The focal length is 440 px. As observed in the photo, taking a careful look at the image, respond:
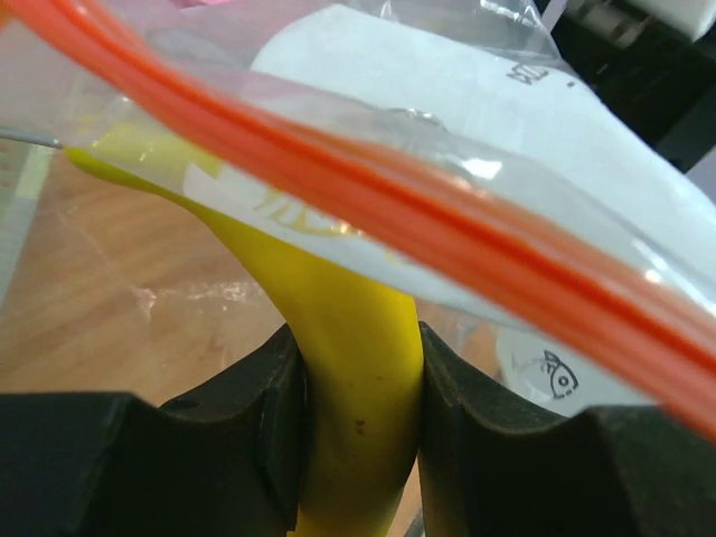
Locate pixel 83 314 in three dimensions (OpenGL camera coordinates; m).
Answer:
(-0.193, -0.029, -0.296)

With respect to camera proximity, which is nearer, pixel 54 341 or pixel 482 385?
pixel 482 385

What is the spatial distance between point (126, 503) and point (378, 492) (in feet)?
0.31

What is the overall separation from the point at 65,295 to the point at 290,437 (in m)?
0.27

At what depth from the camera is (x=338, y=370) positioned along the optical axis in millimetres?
107

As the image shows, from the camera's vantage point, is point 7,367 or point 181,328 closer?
point 7,367

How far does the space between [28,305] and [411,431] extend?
0.936ft

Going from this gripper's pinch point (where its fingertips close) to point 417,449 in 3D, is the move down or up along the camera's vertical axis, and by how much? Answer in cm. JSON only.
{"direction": "down", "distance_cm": 3.0}

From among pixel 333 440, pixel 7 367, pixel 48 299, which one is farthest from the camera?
pixel 48 299

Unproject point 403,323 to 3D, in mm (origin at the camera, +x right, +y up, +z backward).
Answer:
(10, -13, -111)

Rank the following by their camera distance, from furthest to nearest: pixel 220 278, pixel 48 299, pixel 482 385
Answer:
1. pixel 220 278
2. pixel 48 299
3. pixel 482 385

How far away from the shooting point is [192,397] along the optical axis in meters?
0.08

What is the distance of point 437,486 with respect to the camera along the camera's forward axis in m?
0.09

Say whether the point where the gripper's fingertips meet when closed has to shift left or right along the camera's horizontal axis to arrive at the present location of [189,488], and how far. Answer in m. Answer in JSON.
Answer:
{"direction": "left", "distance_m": 0.021}

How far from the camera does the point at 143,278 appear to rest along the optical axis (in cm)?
33.2

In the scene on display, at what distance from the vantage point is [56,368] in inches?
10.67

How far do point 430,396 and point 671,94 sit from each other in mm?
198

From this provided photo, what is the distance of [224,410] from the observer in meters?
0.07

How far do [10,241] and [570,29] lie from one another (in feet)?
1.00

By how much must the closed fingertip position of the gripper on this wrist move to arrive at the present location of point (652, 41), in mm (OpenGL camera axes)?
(134, 126, -51)

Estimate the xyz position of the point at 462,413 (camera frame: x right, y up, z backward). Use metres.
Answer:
(0.016, -0.023, -0.071)

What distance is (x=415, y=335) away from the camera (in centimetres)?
11.4

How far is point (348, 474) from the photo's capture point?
11.6 centimetres

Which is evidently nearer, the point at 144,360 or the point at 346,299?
the point at 346,299

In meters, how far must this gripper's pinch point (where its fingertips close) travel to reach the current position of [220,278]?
0.25

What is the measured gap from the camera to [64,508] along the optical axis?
0.03 metres

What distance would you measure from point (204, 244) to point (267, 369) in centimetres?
30.9
